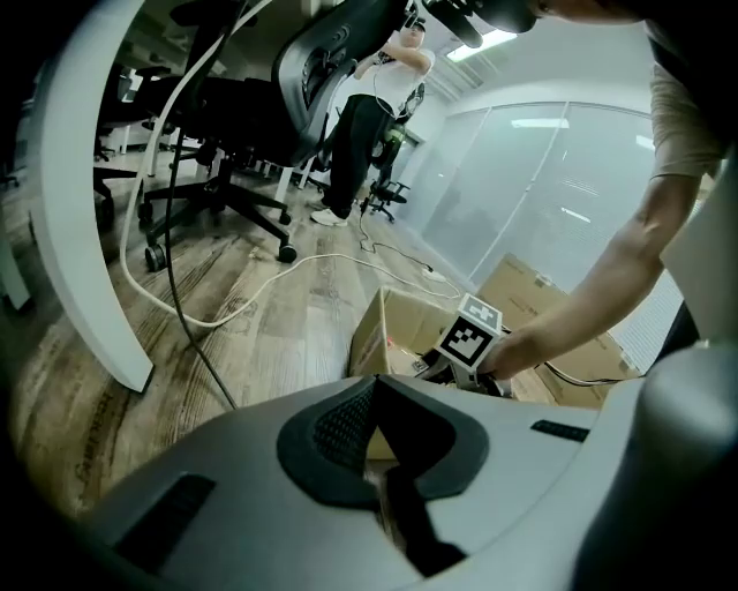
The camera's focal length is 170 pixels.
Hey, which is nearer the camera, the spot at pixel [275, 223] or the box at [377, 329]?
box at [377, 329]
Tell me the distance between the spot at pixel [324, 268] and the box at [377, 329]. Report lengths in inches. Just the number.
17.1
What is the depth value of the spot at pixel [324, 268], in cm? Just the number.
63.3
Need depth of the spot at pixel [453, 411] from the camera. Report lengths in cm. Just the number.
6.5
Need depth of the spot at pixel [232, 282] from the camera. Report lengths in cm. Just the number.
37.0
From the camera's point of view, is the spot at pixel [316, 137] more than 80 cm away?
no
